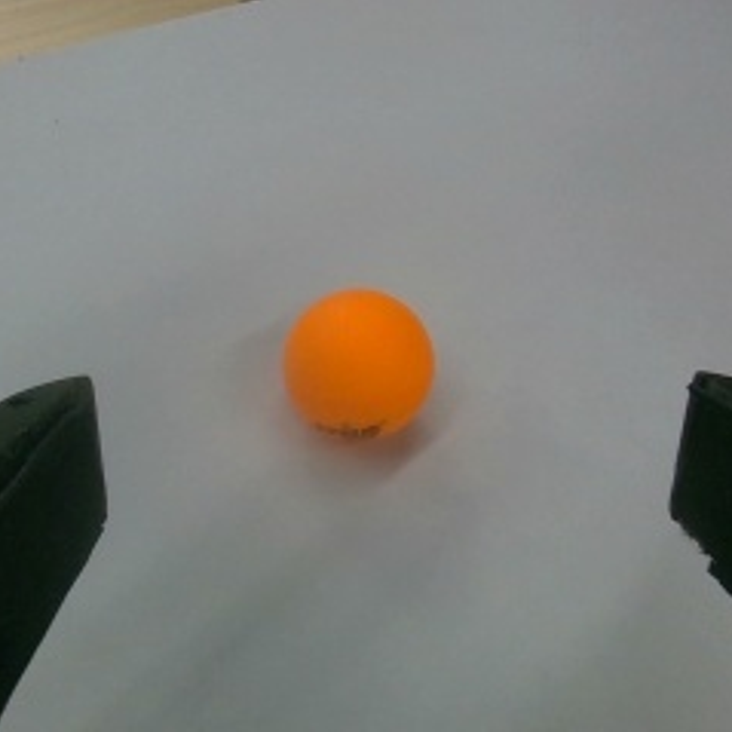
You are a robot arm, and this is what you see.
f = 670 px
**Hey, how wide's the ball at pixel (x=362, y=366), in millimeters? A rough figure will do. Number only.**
37

